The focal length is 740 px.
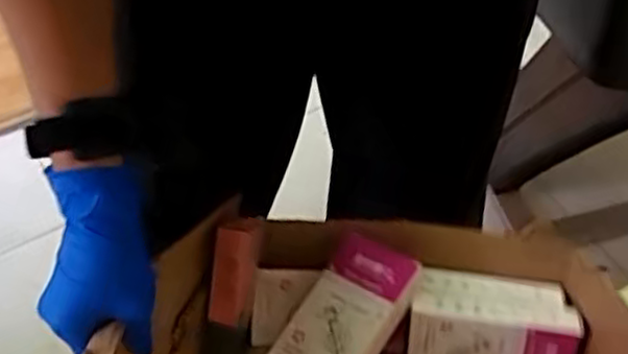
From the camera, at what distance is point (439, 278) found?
0.62 meters

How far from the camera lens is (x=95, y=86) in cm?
44.9

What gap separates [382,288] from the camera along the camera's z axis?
1.901 feet

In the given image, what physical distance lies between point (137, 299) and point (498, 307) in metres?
0.28

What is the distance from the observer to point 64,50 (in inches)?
17.22

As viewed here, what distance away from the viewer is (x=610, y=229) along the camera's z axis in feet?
4.28

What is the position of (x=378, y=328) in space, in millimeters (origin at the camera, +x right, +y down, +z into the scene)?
(48, 115, 561)

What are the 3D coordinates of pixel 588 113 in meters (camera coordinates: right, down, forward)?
(0.433, -0.097, 1.232)

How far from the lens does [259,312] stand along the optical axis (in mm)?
607

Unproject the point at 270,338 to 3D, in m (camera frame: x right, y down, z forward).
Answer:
(-0.036, 0.134, 0.605)

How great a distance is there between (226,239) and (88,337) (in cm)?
14.1

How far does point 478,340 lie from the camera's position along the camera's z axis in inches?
22.85

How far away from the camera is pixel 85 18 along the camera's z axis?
0.44 m

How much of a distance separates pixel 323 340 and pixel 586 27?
591 millimetres

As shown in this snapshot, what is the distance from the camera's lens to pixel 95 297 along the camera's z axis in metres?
0.47
